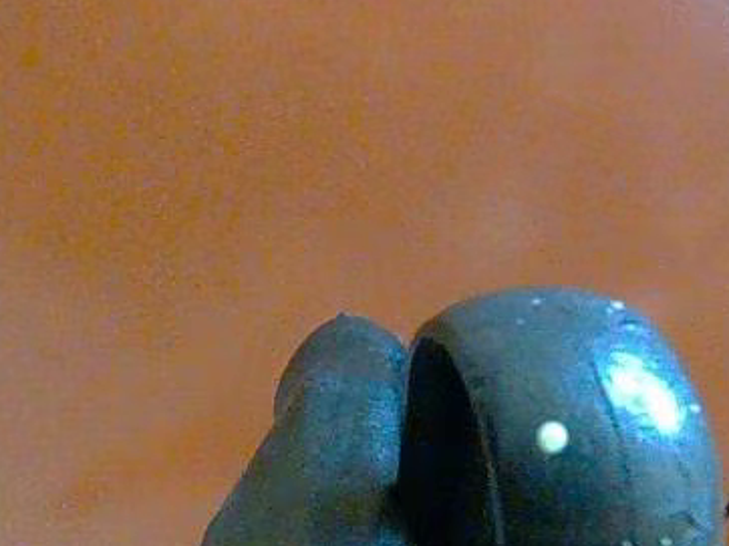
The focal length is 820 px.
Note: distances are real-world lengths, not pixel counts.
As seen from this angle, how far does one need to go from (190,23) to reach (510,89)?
0.19 meters

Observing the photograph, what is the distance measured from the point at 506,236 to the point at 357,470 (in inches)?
15.20

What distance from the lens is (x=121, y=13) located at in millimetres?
490

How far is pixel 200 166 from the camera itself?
1.609 feet

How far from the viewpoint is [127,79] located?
49.6 cm

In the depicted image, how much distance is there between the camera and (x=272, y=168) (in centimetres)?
47.6

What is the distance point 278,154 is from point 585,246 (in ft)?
0.59

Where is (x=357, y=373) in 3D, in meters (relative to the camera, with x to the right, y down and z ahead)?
(-0.001, 0.010, 0.077)

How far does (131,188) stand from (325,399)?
1.515 feet

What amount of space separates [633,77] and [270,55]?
196mm

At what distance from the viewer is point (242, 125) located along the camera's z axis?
47.8 cm

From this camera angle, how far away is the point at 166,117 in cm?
49.2

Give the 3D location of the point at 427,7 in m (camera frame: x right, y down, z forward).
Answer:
(0.033, -0.139, 0.434)

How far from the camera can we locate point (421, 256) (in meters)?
0.46

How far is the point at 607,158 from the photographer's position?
0.42m

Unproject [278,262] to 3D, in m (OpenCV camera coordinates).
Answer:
(-0.051, -0.006, 0.484)

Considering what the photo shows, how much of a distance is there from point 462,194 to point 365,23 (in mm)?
106

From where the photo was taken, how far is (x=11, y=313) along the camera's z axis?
1.833ft
